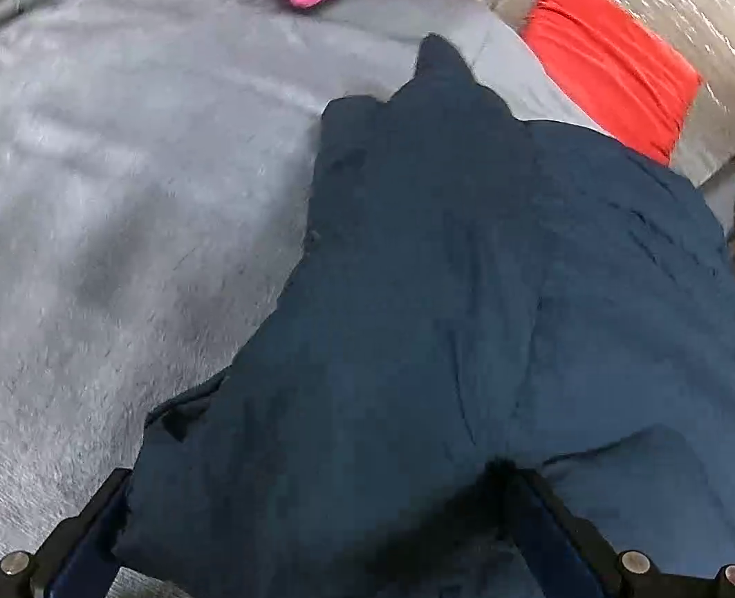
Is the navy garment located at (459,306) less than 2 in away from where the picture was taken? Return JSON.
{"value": false}
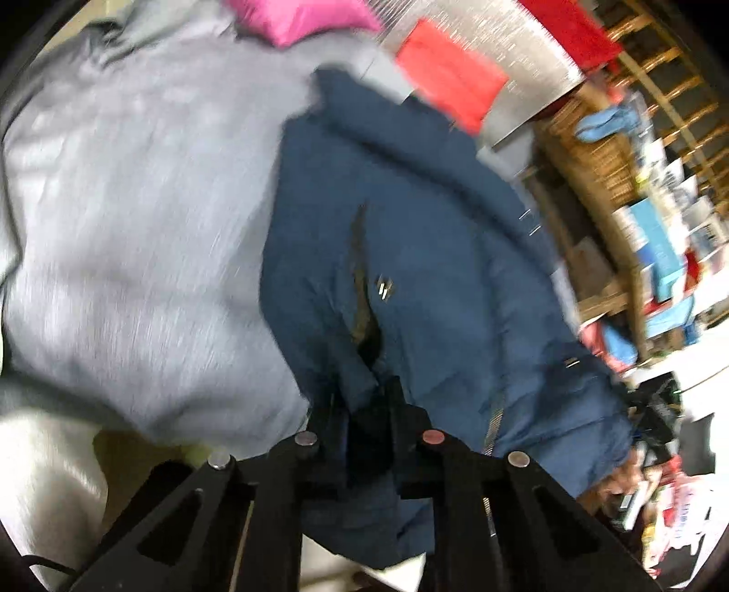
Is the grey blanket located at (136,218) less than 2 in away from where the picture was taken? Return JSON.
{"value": false}
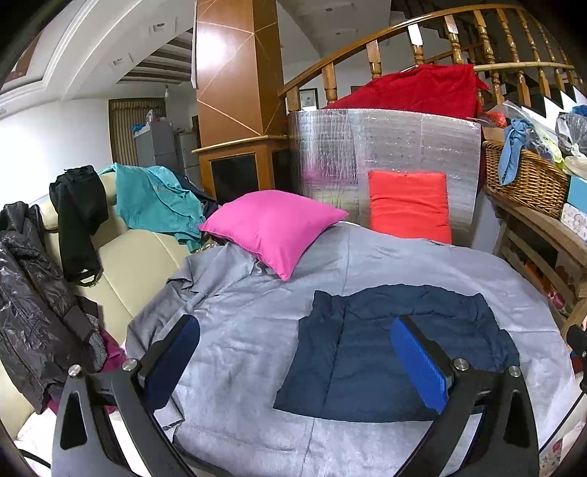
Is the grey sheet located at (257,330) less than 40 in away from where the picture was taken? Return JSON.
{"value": true}
